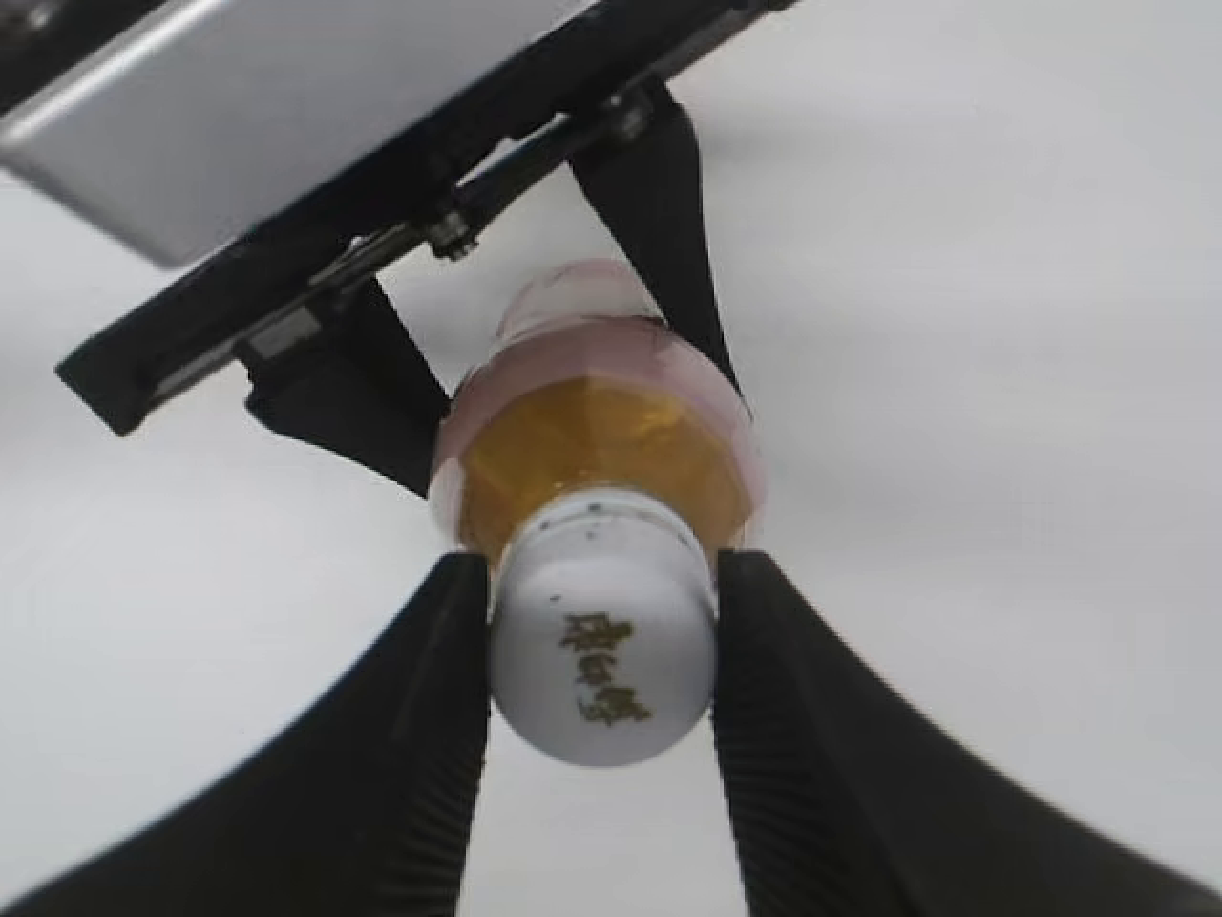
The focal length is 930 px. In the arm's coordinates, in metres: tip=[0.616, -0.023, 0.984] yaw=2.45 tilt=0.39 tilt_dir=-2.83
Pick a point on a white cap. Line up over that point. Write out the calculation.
White cap: pixel (602, 650)
Going straight down, the gripper lands at: (606, 620)
Error right in the picture ≈ -0.004 m
Error up in the picture ≈ 0.000 m
Picture right, in the arm's axes = (cos(yaw), sin(yaw)) = (cos(2.45), sin(2.45)) = (-0.770, 0.638)
Picture up, in the arm's axes = (-sin(yaw), cos(yaw)) = (-0.638, -0.770)
Move = error right · picture right + error up · picture up = -0.004 · (-0.770, 0.638) + 0.000 · (-0.638, -0.770) = (0.003, -0.003) m
Target = tip + move = (0.616, -0.023) + (0.003, -0.003) = (0.619, -0.026) m
Length of the move = √(0.003² + (-0.003)²) = 0.004 m
Lined up to begin with (within 0.02 m)? 0.004 < 0.02, so yes
